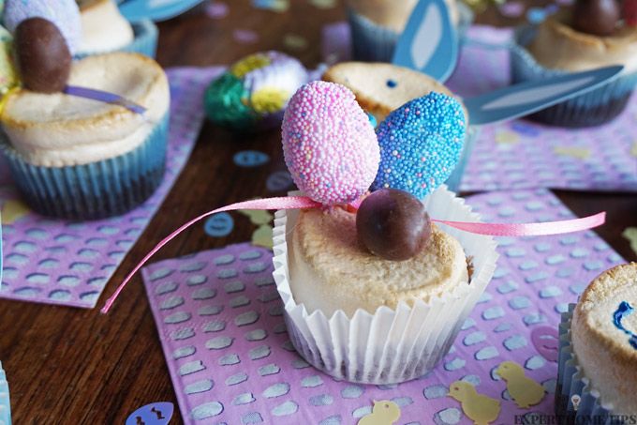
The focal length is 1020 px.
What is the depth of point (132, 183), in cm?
39.6
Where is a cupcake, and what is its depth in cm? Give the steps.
Pixel: (377, 242)
Edges: (352, 93), (389, 383)
Size in the image = √((389 - 352)² + (383 - 93)²) = 292 px
True size ≈ 9.0 cm
Depth = focal length · true size / size in the image = 1020 · 9.0 / 292 = 31.4 cm
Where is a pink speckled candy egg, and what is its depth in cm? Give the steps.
Pixel: (329, 144)
Edges: (312, 83), (346, 203)
Size in the image = √((346 - 312)² + (203 - 83)²) = 125 px
True size ≈ 3.8 cm
Depth = focal length · true size / size in the image = 1020 · 3.8 / 125 = 31.0 cm
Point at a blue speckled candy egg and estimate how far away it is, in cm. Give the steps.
Pixel: (421, 144)
Edges: (392, 188), (451, 97)
Size in the image = √((451 - 392)² + (188 - 97)²) = 108 px
True size ≈ 3.4 cm
Depth = focal length · true size / size in the image = 1020 · 3.4 / 108 = 32.1 cm
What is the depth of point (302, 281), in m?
0.32
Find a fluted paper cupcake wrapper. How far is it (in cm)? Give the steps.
Pixel: (387, 327)
Edges: (295, 346), (494, 269)
Size in the image = √((494 - 295)² + (346 - 269)²) = 213 px
True size ≈ 6.7 cm
Depth = focal length · true size / size in the image = 1020 · 6.7 / 213 = 32.1 cm
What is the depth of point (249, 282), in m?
0.37
